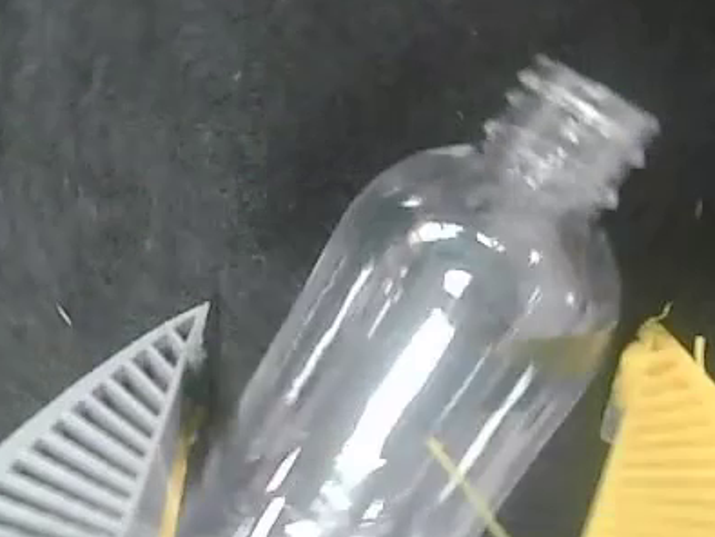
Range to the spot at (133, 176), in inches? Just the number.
5.3
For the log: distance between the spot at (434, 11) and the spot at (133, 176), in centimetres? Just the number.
5.5
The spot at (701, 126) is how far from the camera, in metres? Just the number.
0.129
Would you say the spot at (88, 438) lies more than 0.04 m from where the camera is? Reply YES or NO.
YES
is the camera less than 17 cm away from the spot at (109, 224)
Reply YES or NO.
YES
